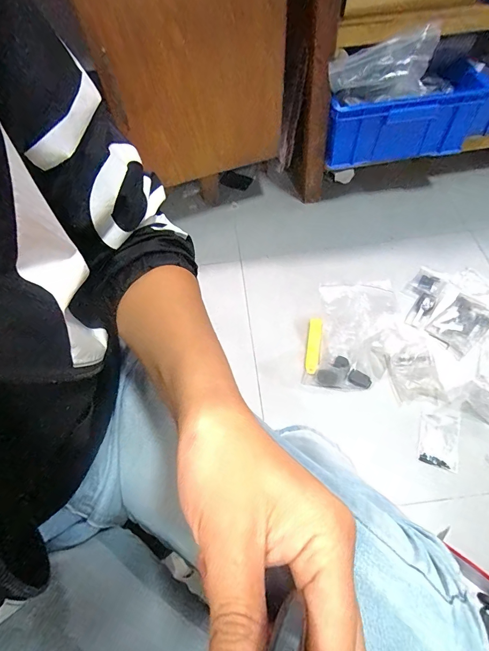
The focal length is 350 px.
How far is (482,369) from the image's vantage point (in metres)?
0.683

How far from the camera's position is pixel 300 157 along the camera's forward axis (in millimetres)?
912

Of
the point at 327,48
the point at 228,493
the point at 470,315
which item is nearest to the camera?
the point at 228,493

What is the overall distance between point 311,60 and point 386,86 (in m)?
0.157

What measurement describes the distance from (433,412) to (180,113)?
0.756 metres

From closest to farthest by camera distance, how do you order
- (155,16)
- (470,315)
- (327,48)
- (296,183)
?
(155,16)
(327,48)
(470,315)
(296,183)

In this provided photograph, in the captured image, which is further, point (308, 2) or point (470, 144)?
point (470, 144)

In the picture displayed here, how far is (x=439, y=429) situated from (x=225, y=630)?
65.9cm

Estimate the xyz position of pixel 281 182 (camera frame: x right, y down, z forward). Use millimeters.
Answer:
(105, -402, 1000)

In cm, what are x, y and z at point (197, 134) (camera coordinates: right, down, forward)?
(-9.6, -39.4, 73.5)

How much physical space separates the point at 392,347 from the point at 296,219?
0.447 m

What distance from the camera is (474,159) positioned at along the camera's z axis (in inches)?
37.33

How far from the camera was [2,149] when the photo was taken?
0.453 feet

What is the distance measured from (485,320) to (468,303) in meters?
0.050

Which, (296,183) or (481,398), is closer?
(481,398)

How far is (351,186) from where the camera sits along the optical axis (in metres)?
0.999

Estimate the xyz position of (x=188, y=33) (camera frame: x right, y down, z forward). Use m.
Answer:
(-0.097, -0.507, 0.620)

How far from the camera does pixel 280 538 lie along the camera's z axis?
0.122 meters

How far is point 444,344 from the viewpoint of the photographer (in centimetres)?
73.3

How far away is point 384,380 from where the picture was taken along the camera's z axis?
0.707m

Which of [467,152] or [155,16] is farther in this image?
[467,152]

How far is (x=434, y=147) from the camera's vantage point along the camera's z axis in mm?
840

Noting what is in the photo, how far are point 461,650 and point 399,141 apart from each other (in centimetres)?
89.9
